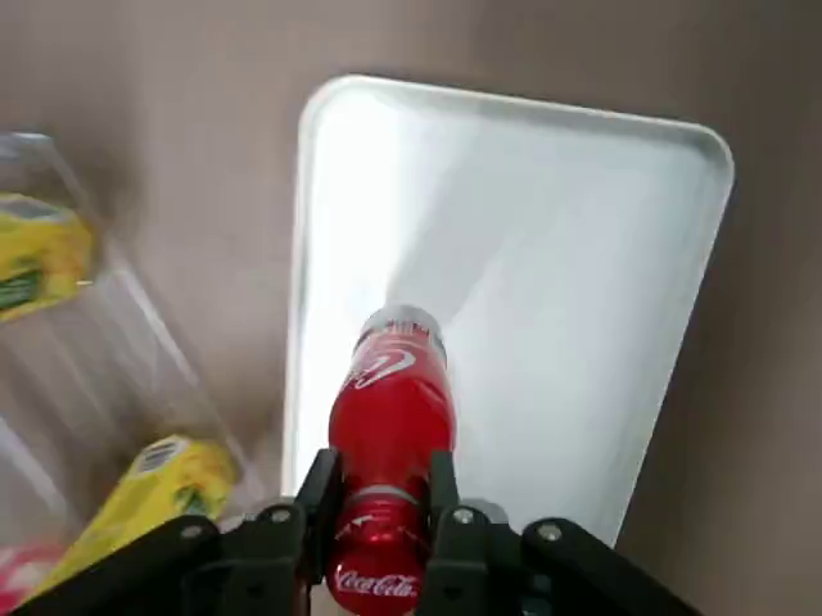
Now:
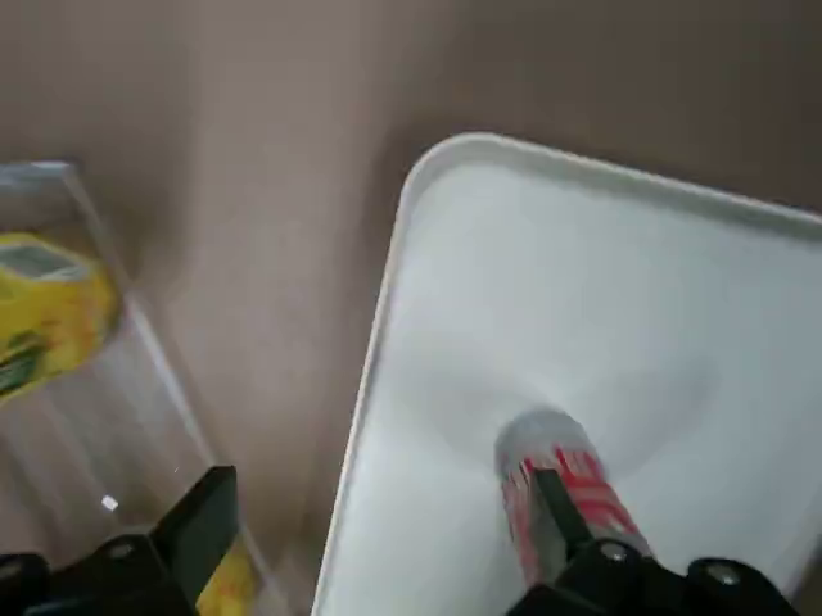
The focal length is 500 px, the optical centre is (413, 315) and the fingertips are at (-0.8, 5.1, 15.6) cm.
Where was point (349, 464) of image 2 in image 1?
[293, 363]
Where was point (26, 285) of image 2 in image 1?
[22, 223]
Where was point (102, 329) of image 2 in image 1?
[86, 263]
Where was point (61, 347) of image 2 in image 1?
[56, 272]
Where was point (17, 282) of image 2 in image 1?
[15, 222]
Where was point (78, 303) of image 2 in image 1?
[66, 239]
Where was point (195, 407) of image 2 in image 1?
[171, 328]
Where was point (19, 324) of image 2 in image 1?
[20, 250]
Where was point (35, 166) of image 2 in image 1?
[20, 139]
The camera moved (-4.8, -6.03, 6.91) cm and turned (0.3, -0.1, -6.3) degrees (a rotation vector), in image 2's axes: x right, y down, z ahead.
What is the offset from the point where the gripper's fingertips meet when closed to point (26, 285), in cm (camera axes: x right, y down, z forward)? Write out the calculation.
In image 1: (22, 223)
Lens distortion: small
Without the rotation = (22, 223) rotated by (-0.3, 0.1, 6.3) degrees = (36, 184)
Shift in y = 184 - 285 = -101 px
Pixels from centre = 184 - 315 = -131 px
Depth = (focal length · move down - pixels from centre · move ahead) / shift = (500 · (-6.03) - (-131) · 6.91) / (-101) = (-3015 - (-905.21)) / (-101) = -2109.79 / (-101) = 20.9 cm
Right of the camera ≈ -16.4 cm
Down from the camera ≈ -1.3 cm
From the fingertips = (right, down, depth) - fingertips = (-16.4, -1.3, 20.9) - (-0.8, 5.1, 15.6) = (-15.6, -6.4, 5.3) cm
Would closing now pinch that exact spot? no
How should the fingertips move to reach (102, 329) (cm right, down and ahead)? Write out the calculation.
In image 1: (86, 263)
Lens distortion: small
Without the rotation = (86, 263) rotated by (-0.3, 0.1, 6.3) degrees = (95, 230)
Shift in y = 230 - 329 = -99 px
Pixels from centre = 230 - 315 = -85 px
Depth = (focal length · move down - pixels from centre · move ahead) / shift = (500 · (-6.03) - (-85) · 6.91) / (-99) = (-3015 - (-587.35)) / (-99) = -2427.65 / (-99) = 24.5 cm
Right of the camera ≈ -15.4 cm
Down from the camera ≈ 0.7 cm
From the fingertips = (right, down, depth) - fingertips = (-15.4, 0.7, 24.5) - (-0.8, 5.1, 15.6) = (-14.6, -4.4, 8.9) cm
Would closing now pinch that exact spot? no
